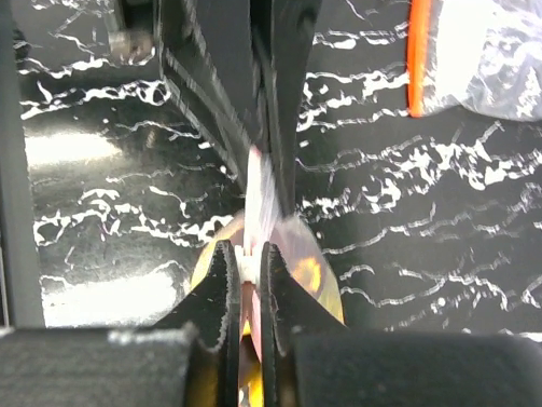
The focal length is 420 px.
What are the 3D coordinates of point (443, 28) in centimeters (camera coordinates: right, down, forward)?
(20.6, -20.9, 50.4)

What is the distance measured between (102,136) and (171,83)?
0.283 metres

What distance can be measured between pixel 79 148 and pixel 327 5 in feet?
1.071

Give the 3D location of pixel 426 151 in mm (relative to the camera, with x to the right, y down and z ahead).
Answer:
(183, -61, 503)

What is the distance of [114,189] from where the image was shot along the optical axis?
0.429m

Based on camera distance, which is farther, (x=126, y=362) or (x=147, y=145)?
(x=147, y=145)

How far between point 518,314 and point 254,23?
51.0 cm

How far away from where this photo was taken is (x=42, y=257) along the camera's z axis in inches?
16.12

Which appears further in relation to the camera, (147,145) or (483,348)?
(147,145)

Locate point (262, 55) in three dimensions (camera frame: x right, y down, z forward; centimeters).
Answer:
(-0.3, -5.0, 14.0)

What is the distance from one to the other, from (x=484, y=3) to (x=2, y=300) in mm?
611

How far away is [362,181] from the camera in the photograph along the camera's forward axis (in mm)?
483

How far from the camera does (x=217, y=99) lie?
161 mm

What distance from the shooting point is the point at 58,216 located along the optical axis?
416 mm

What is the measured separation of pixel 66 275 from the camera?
16.23 inches

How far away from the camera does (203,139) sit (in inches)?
17.81

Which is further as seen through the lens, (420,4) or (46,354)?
(420,4)

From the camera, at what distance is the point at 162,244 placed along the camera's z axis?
1.421 ft

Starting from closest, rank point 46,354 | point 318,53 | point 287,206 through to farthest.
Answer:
point 46,354, point 287,206, point 318,53

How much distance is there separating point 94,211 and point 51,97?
127 mm

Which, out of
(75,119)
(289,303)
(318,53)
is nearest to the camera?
(289,303)

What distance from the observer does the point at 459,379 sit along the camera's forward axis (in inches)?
1.24

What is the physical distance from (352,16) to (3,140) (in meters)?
0.411
